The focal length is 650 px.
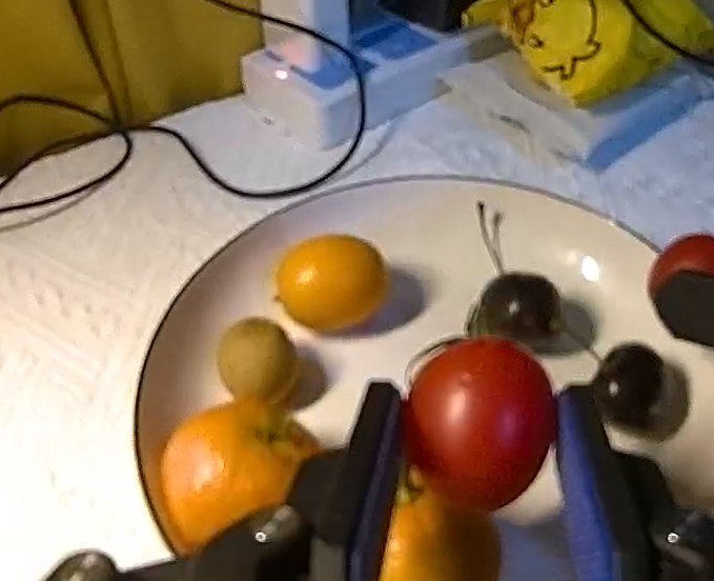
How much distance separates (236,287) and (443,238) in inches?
3.08

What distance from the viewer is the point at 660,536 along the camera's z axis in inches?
2.95

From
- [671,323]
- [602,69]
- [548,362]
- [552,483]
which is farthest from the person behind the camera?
[602,69]

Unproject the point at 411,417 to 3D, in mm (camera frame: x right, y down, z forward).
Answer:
(10, 23, 117)

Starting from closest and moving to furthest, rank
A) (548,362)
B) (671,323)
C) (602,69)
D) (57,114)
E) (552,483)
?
(671,323) < (552,483) < (548,362) < (602,69) < (57,114)

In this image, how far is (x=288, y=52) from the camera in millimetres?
309

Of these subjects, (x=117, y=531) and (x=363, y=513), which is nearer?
(x=363, y=513)

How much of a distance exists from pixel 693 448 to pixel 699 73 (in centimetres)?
24.6

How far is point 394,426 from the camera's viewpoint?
0.368ft

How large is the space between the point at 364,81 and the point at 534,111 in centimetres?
8.3

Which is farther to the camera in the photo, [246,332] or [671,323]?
[246,332]

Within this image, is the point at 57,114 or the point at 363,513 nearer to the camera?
the point at 363,513

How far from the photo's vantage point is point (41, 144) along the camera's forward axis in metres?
0.32

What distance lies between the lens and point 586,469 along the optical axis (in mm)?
92

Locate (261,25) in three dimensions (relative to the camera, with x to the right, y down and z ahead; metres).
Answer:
(-0.054, -0.136, 0.314)

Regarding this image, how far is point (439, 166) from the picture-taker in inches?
11.23

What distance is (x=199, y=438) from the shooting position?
15.1cm

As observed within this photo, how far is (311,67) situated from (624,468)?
0.26 metres

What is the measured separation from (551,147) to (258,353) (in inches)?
6.80

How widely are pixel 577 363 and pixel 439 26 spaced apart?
209 millimetres

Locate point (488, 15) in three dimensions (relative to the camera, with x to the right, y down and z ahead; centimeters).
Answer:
(6.4, -14.0, 30.1)

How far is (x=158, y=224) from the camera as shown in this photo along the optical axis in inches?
10.76

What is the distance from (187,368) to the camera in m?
0.19
